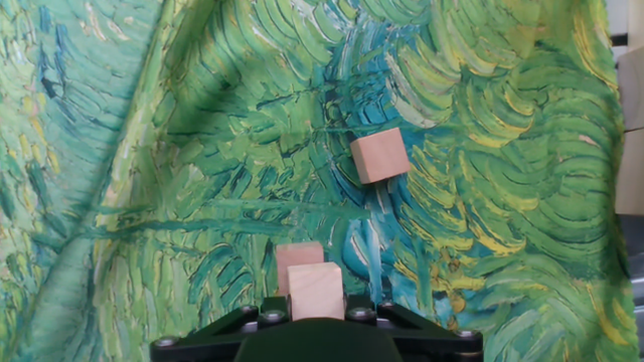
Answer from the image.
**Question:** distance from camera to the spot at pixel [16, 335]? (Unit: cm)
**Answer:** 30

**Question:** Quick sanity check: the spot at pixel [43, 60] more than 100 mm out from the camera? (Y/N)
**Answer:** Y

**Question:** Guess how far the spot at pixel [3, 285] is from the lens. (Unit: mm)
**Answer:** 297

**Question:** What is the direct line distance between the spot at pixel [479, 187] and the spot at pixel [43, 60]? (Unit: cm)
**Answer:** 31

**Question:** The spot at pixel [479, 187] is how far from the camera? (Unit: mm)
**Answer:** 333

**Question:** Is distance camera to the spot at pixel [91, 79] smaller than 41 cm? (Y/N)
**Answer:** Y

